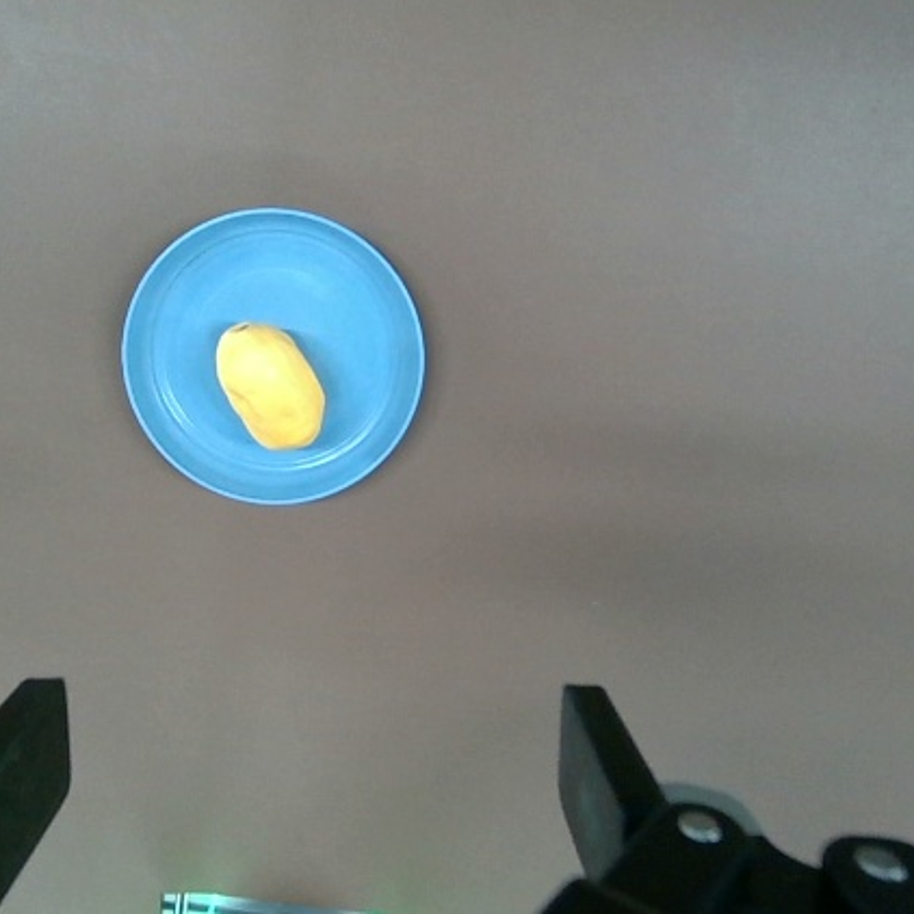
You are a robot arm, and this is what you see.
To set a sponge in the same half of the image as the yellow potato, should the robot put it in the right or left half? Return JSON.
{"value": "left"}
If the gripper moved sideways into the yellow potato, which side of the gripper, left or right, would trail behind the contact, as the camera sees it? Return JSON.
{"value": "right"}
If this image were displayed normally, would the plate at pixel (273, 265) show up on the right or left half? Return JSON.
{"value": "left"}
